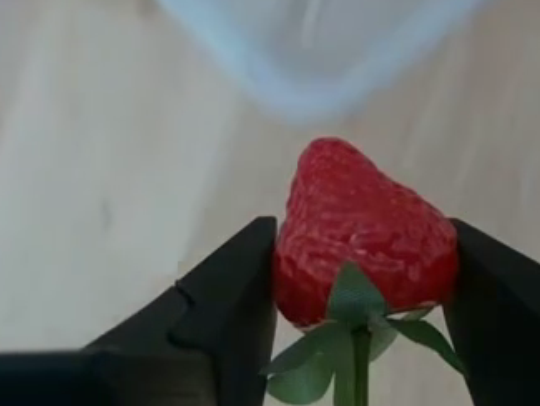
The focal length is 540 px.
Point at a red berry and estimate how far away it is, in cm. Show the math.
Pixel: (361, 220)
Edge pixels: (279, 232), (456, 232)
Span in pixels = 456 - 279 = 177 px
Actual span: about 3.1 cm
Depth = focal length * actual span / span in pixels = 540 * 3.1 / 177 = 9.5 cm
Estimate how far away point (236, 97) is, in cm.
21.7
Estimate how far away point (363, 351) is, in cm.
8.9
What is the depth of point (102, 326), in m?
0.228
